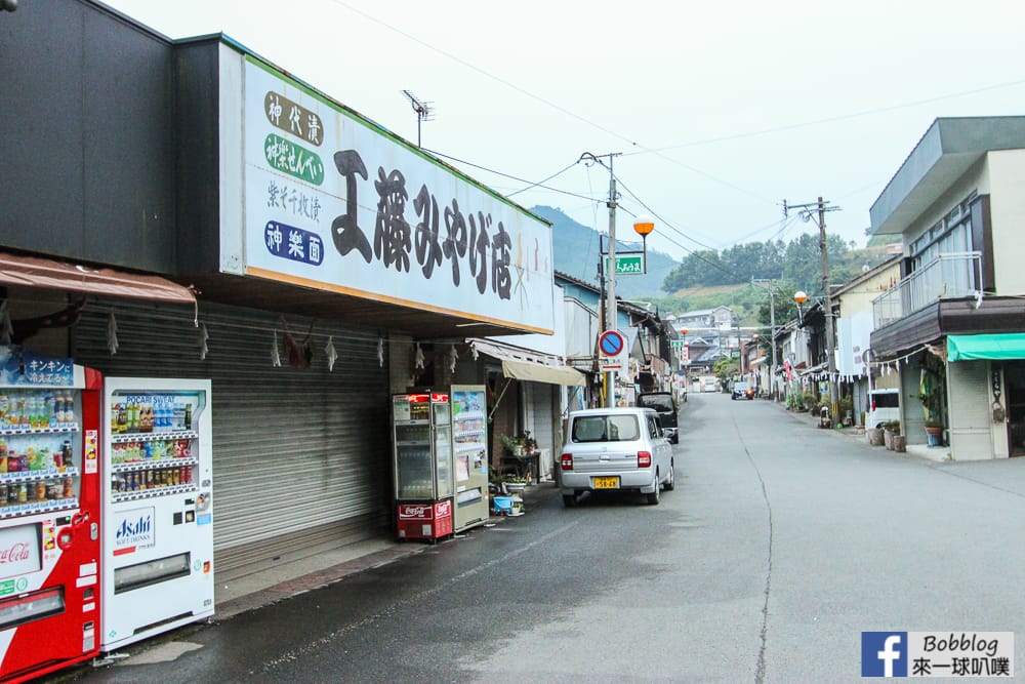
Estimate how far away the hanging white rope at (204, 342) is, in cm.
822.3
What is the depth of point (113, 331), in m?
7.070
